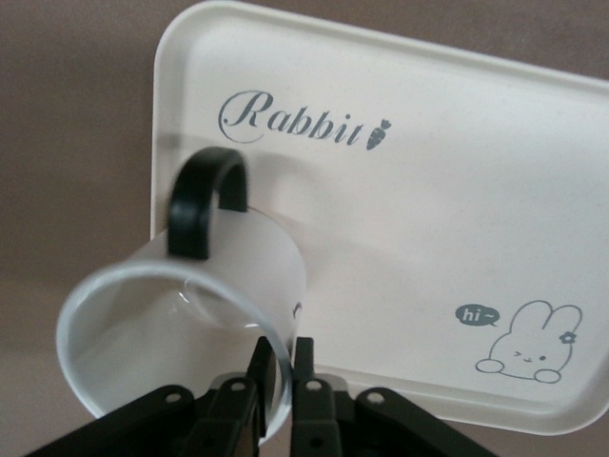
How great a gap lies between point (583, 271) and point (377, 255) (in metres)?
0.12

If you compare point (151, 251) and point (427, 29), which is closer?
point (151, 251)

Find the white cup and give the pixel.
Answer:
[181,314]

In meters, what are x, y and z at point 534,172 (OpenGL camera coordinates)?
(0.120, 0.032, -0.194)

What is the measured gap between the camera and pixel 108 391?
15.7 cm

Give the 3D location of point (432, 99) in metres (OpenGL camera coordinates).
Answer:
(0.062, 0.066, -0.182)

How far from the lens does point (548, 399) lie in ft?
0.84

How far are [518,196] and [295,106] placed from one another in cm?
12.9

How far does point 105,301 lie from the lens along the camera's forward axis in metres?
0.15

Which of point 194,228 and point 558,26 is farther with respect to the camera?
point 558,26

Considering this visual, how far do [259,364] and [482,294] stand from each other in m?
0.15

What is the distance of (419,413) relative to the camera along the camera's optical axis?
10.4cm

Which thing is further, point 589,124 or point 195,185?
point 589,124

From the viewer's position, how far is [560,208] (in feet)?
0.66

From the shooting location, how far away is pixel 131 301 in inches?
6.67

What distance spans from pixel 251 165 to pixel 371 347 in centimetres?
14.1

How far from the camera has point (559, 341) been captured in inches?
9.30

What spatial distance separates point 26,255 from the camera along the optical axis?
228mm
